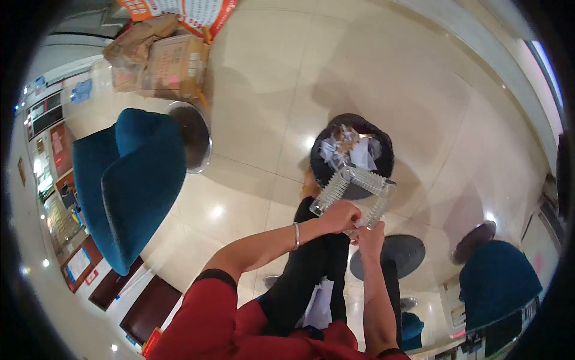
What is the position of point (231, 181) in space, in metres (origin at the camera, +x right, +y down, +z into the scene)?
(-0.353, 0.035, 1.055)

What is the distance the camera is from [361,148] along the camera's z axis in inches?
22.35

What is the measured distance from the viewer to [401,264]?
982 millimetres

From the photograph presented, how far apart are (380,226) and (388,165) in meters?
0.21

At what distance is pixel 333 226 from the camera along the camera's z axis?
1.212 ft

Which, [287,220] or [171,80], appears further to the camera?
[287,220]

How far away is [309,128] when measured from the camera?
0.79m

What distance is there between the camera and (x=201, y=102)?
848 millimetres

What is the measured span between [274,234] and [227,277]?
0.421 feet

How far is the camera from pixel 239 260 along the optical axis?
0.949 ft

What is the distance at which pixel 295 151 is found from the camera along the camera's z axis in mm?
858

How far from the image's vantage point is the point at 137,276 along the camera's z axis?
2.35m

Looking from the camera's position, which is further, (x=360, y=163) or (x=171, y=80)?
(x=171, y=80)

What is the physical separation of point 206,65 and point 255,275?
5.339 ft

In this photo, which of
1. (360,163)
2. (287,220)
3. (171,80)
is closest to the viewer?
(360,163)

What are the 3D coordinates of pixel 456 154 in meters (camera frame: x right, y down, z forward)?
(0.783, -0.100, 0.602)

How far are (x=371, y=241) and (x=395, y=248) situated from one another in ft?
2.65

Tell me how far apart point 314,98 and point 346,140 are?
26.4cm

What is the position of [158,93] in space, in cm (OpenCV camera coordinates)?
(-68.8, -42.5, 70.7)

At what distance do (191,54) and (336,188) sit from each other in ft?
2.69

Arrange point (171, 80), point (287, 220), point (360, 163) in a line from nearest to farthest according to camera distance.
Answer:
point (360, 163), point (171, 80), point (287, 220)

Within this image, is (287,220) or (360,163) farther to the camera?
(287,220)

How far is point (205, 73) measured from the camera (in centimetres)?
75.5
